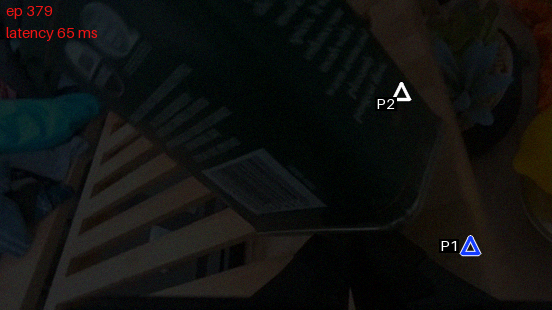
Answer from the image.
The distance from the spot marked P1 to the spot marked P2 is 0.039 m.
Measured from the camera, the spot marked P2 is 0.081 m away.
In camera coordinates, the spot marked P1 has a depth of 0.082 m.
